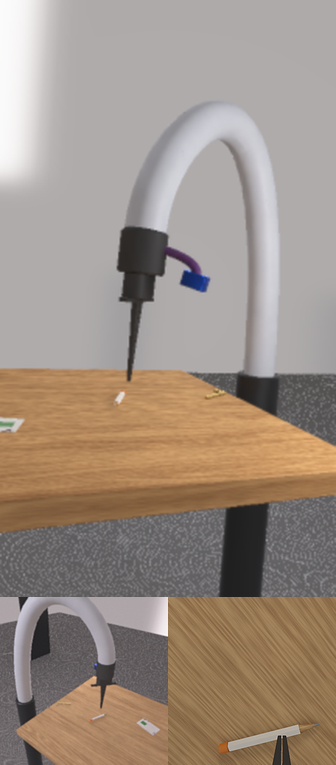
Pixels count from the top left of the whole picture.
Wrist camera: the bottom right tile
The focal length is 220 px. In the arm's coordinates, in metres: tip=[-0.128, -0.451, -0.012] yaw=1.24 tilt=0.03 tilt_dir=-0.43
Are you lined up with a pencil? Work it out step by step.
Pencil: pixel (264, 737)
Spot straight below the gripper: (282, 715)
Error right in the image: about -0.016 m
Error up in the image: about -0.017 m
Image right, in the arm's axes = (cos(yaw), sin(yaw)) = (cos(1.24), sin(1.24)) = (0.325, 0.946)
Image up, in the arm's axes = (-sin(yaw), cos(yaw)) = (-0.946, 0.325)
Move = error right * image right + error up * image up = -0.016 * (0.325, 0.946) + (-0.017) * (-0.946, 0.325) = (0.011, -0.021) m
Goal = tip + move = (-0.128, -0.451) + (0.011, -0.021) = (-0.117, -0.472) m
Distance to move = sqrt(0.011^2 + (-0.021)^2) = 0.024 m
Lined up (within 0.02 m)? 0.024 >= 0.02, so no
